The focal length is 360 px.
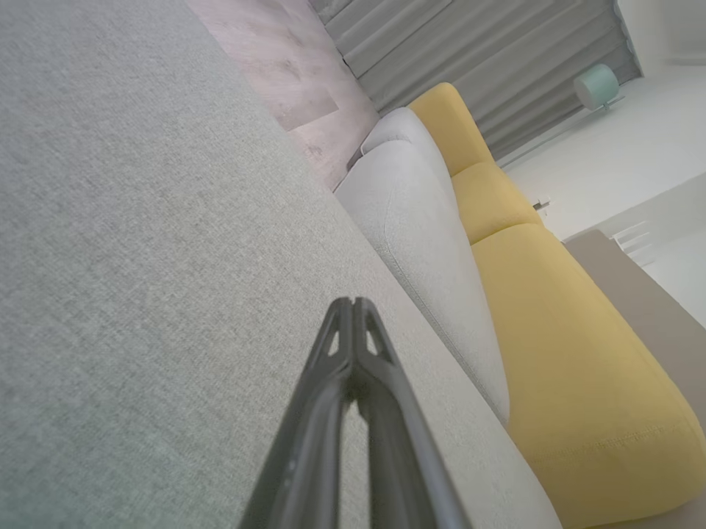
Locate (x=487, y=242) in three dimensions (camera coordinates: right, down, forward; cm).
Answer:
(61.1, -9.8, 164.3)

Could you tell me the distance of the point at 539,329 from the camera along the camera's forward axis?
1033 mm

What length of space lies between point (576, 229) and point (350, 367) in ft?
7.02

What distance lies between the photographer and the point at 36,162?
0.445 feet

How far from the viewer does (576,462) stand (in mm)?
727

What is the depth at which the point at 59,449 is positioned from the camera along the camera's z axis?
10.2 cm

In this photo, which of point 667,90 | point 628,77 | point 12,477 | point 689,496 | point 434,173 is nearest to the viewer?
point 12,477

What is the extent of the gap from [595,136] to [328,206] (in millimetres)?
3053

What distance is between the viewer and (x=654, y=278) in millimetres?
1673

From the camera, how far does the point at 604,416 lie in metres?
0.73

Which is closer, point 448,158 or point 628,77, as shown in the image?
point 448,158

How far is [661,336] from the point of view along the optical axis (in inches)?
44.80

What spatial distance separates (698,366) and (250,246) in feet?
4.43

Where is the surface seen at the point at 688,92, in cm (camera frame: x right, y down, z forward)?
(221.7, -114.4, 233.3)

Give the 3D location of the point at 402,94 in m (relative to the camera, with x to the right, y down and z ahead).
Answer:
(0.458, -1.576, 3.393)

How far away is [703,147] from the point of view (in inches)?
69.86

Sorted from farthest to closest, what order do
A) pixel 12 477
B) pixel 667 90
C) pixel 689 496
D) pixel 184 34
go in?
pixel 667 90 > pixel 689 496 > pixel 184 34 > pixel 12 477

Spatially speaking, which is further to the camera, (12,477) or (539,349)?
(539,349)

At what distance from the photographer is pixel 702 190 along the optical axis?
1648mm

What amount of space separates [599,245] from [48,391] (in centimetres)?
202.4

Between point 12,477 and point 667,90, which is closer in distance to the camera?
point 12,477

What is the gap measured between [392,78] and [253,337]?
3.63 m

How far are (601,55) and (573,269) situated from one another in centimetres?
289.6
